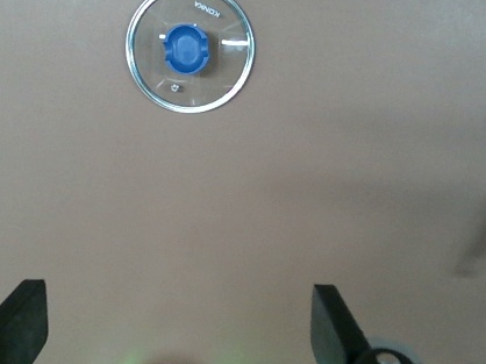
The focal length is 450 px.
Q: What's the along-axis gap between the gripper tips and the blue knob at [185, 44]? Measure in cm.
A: 40.5
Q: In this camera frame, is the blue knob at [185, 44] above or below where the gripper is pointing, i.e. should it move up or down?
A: up
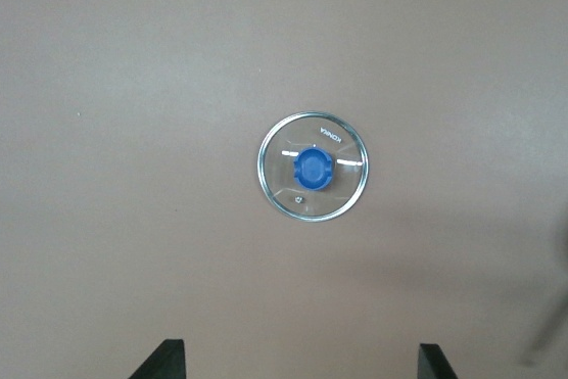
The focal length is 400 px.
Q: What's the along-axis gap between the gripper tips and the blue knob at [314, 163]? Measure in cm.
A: 41.7
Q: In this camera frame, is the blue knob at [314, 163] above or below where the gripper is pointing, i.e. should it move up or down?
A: up
